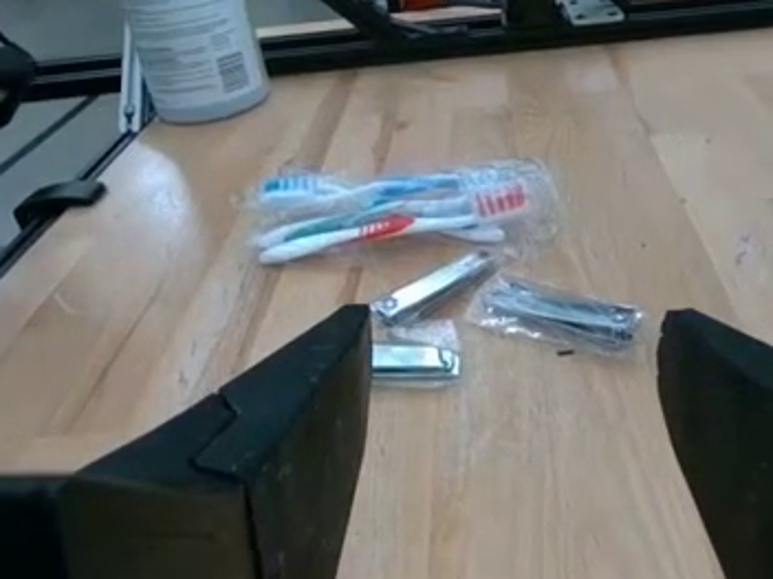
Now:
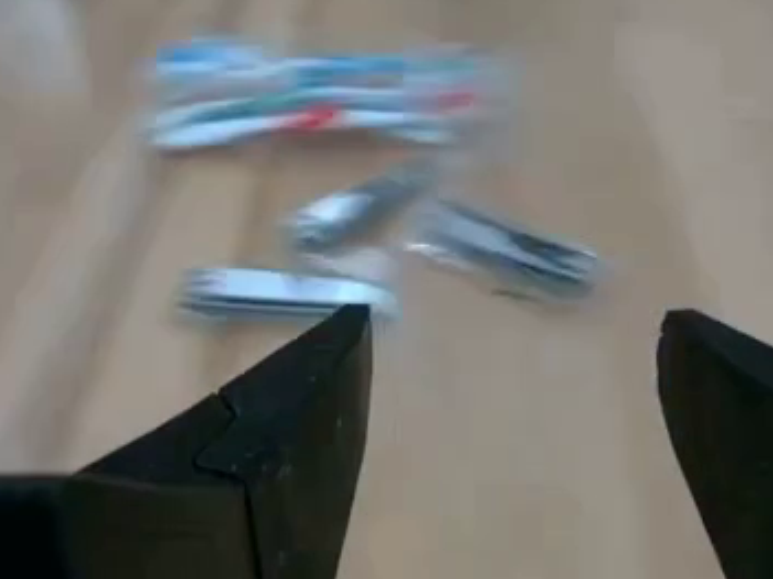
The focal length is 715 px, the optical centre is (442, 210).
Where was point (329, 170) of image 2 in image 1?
[405, 270]
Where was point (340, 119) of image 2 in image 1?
[413, 226]
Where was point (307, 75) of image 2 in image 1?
[383, 194]
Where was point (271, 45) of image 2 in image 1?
[353, 175]
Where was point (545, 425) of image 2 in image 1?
[608, 455]
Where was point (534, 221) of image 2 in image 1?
[584, 289]
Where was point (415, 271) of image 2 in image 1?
[485, 340]
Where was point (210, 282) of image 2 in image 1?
hidden
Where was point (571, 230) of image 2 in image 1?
[620, 299]
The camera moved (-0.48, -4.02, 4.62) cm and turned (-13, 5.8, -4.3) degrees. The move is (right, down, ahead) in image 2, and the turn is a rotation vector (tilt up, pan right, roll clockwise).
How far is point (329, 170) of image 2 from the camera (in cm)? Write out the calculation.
Same point in image 1: (405, 270)
Lens distortion: small
Corrected for the turn = (405, 270) rotated by (13, -5.8, 4.3) degrees = (333, 101)
Parallax in y = 101 - 170 = -69 px
Pixels from centre = 101 - 210 = -109 px
Depth = (focal length * move down - pixels from centre * move ahead) / parallax = (715 * (-4.02) - (-109) * 4.62) / (-69) = (-2874.3 - (-503.58)) / (-69) = -2370.72 / (-69) = 34.4 cm
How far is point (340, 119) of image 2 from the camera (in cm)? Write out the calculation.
Same point in image 1: (413, 226)
Lens distortion: small
Corrected for the turn = (413, 226) rotated by (13, -5.8, 4.3) degrees = (343, 56)
Parallax in y = 56 - 119 = -63 px
Pixels from centre = 56 - 210 = -154 px
Depth = (focal length * move down - pixels from centre * move ahead) / parallax = (715 * (-4.02) - (-154) * 4.62) / (-63) = (-2874.3 - (-711.48)) / (-63) = -2162.82 / (-63) = 34.3 cm
